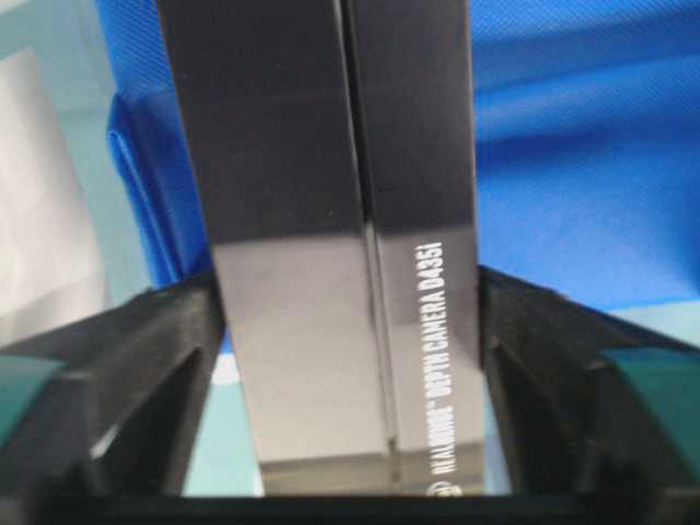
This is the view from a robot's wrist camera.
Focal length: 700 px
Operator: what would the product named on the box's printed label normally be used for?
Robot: it's used to capture depth and color images, often for robots or 3d scanning.
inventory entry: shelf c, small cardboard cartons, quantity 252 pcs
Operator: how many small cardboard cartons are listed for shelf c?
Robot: the entry lists 252 pcs of small cardboard cartons.
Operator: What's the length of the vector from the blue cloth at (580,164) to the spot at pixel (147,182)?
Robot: approx. 14.0 centimetres
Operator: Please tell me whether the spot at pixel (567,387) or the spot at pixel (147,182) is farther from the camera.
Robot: the spot at pixel (147,182)
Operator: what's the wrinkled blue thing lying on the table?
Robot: a piece of blue fabric
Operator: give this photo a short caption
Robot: gripper over a box on blue fabric
